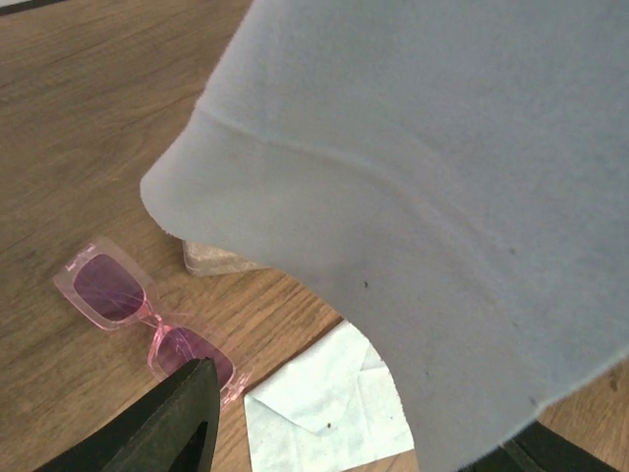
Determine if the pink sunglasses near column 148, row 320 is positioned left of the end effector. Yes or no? Yes
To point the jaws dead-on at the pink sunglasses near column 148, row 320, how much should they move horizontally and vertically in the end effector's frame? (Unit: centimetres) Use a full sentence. It's 11.6 cm to the left and 8.8 cm down in the gripper's frame.
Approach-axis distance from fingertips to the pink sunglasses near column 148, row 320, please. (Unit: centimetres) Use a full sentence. In the gripper's forward direction, the gap from the tips to the pink sunglasses near column 148, row 320 measures 14.2 cm.
